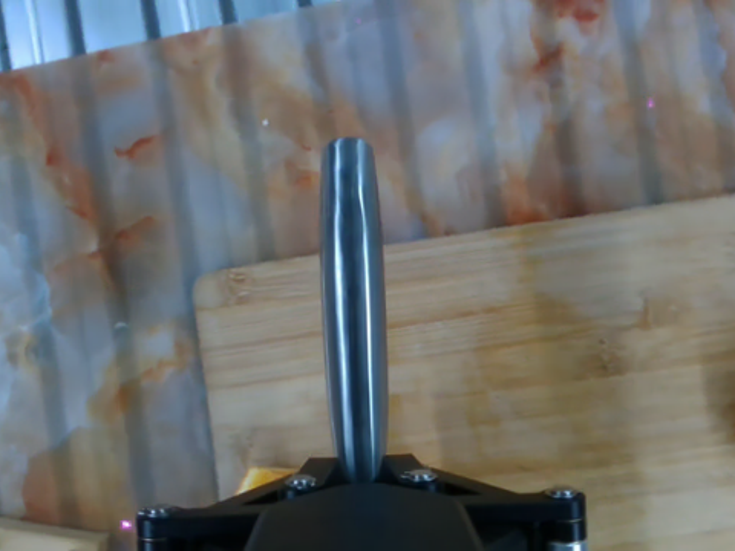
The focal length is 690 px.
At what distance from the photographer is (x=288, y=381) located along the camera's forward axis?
13.43 inches

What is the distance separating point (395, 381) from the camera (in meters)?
0.34

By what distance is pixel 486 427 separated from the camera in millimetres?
339

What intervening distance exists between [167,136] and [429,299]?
0.16 m

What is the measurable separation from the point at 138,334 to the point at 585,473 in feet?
0.77

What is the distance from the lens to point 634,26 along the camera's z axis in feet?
1.17

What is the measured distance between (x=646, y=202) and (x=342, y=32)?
179mm

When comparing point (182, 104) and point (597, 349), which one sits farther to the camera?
point (182, 104)

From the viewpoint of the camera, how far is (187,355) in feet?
1.17

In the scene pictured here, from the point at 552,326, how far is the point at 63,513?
267 mm

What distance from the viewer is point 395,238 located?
0.36 m

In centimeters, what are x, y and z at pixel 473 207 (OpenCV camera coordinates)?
(5.5, -3.5, 35.6)

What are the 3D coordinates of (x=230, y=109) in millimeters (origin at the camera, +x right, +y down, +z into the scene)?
(-71, -86, 360)

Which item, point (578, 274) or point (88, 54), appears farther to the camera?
point (88, 54)

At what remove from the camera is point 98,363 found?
1.178 ft

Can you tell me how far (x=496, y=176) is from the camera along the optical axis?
1.169 feet

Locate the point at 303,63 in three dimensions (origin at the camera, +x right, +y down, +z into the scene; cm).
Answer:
(-3.3, -10.9, 36.0)

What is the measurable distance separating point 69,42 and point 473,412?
0.28 meters

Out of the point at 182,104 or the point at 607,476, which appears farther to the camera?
the point at 182,104

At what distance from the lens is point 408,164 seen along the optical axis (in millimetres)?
357

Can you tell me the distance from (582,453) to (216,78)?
0.867 ft
